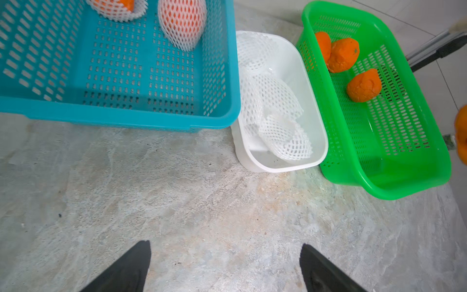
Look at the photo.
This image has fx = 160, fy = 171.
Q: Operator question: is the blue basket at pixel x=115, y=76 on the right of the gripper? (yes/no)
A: no
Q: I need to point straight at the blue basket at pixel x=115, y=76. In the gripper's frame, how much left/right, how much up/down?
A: left: 7.1in, up: 2.9in
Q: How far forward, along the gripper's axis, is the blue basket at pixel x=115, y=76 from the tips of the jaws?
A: around 8.9in
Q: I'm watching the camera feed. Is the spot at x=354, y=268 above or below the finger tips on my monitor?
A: below
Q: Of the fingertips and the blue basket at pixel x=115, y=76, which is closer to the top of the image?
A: the blue basket at pixel x=115, y=76
